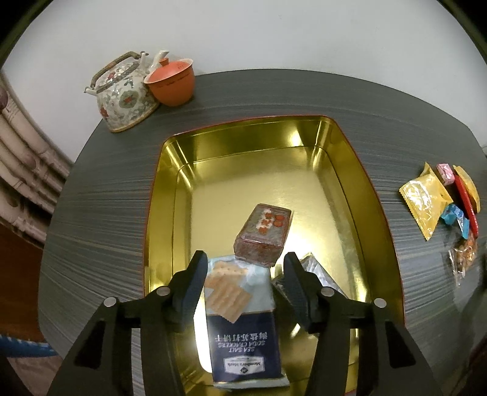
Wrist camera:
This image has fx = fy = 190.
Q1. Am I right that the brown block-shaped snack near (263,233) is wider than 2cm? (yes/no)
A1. yes

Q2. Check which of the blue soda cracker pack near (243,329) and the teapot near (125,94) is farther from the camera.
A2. My answer is the teapot.

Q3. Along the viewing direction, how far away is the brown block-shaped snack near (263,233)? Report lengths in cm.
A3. It's 12.6cm away.

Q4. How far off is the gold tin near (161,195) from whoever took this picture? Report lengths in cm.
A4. That's 15.5cm.

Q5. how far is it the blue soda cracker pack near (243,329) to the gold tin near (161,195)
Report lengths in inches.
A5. Best guess: 5.0in.

